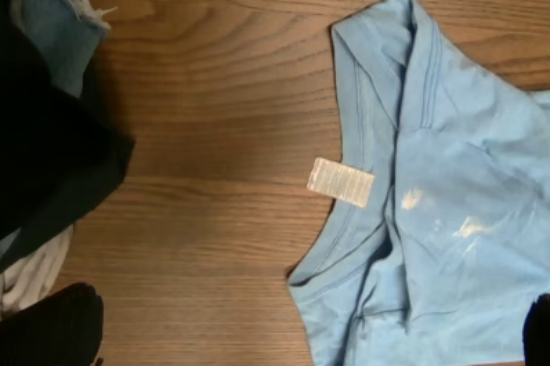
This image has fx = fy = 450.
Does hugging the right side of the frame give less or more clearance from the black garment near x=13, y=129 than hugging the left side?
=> more
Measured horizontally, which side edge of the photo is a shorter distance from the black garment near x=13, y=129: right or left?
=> left
